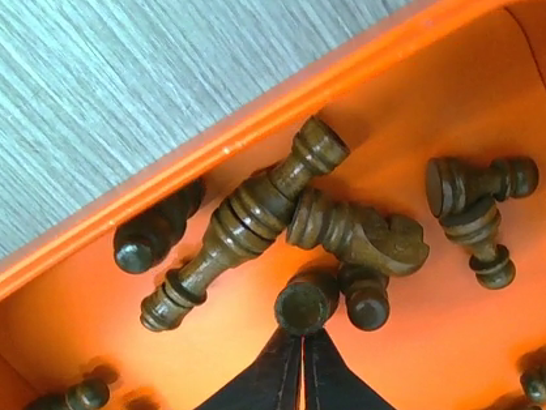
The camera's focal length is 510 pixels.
<question>Estimate the left/right move needed to align the gripper with the orange tray at (524, 62). Answer in inches. Round it. Positive means right.</question>
<answer>2</answer>
